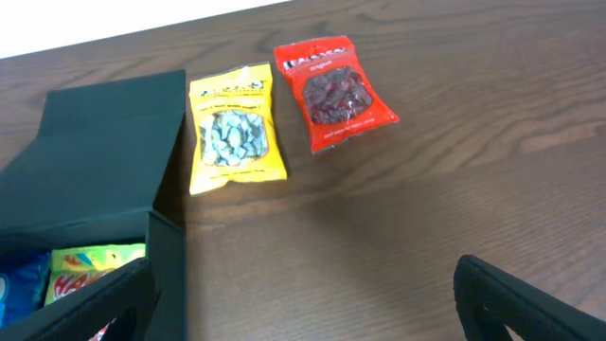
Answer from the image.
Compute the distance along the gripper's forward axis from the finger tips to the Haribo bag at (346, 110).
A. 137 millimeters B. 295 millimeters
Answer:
B. 295 millimeters
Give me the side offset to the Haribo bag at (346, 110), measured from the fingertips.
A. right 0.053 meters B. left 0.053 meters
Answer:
A. right 0.053 meters
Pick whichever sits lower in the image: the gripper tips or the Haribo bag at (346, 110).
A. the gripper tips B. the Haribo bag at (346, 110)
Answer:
A. the gripper tips
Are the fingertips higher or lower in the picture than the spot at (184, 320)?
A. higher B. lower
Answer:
A. higher
